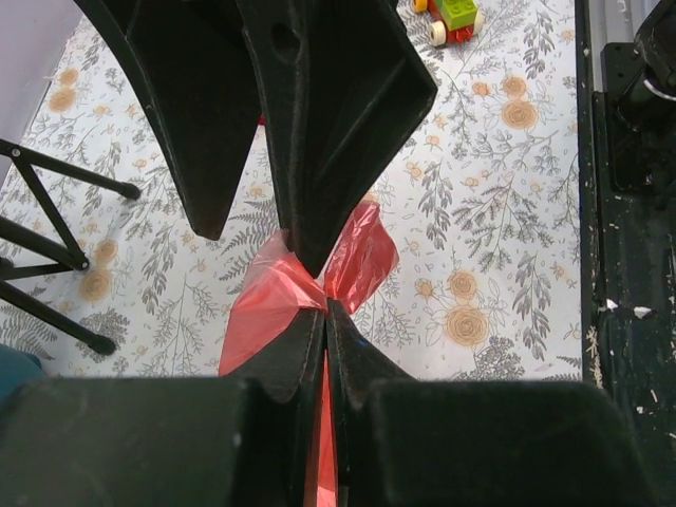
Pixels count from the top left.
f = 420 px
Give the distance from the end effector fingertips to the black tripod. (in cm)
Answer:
Something like 41.2 centimetres.
